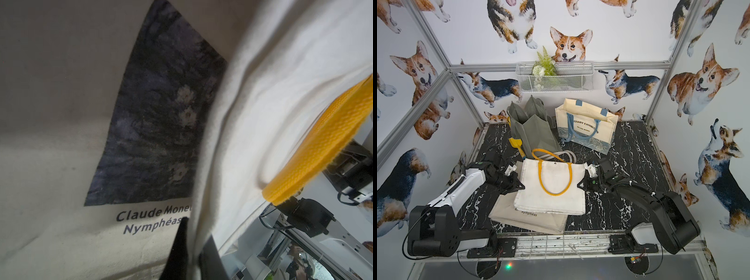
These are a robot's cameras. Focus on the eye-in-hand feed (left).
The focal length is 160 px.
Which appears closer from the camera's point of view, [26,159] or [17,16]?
[17,16]

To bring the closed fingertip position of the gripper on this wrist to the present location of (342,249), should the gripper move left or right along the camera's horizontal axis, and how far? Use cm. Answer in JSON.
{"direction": "right", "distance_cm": 38.7}

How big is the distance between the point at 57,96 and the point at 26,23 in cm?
3.1

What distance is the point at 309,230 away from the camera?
1.348 feet

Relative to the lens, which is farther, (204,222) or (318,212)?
(318,212)

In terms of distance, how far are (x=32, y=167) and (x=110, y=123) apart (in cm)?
4.8

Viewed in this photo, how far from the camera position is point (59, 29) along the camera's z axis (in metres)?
0.077

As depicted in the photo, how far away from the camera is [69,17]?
7.7 cm

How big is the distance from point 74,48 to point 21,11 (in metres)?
0.020

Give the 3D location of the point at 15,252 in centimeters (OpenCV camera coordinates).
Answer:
(-11.2, 7.0, 11.1)

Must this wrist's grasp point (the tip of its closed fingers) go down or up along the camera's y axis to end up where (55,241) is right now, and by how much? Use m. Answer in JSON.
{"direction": "down", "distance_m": 0.022}

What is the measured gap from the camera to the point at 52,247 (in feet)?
0.408

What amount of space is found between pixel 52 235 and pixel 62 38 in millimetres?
126

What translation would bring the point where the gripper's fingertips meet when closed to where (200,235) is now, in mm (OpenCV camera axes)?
(2, -4, -17)

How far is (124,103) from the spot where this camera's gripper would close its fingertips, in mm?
88

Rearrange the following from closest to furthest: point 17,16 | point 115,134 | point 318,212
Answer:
1. point 17,16
2. point 115,134
3. point 318,212

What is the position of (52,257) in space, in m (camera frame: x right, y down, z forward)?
(-0.102, 0.084, 0.127)

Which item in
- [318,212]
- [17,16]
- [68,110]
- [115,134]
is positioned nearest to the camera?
[17,16]

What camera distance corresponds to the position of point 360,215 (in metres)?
0.575

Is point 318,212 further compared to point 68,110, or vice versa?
point 318,212

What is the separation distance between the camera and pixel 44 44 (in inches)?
3.04

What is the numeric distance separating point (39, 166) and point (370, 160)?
39.2cm

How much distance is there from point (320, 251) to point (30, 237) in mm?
597

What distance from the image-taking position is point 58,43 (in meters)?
0.079

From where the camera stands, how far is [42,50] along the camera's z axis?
0.255 ft

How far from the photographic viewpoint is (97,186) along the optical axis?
129mm

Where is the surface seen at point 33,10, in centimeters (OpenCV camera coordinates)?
(-6.7, -5.4, 7.2)
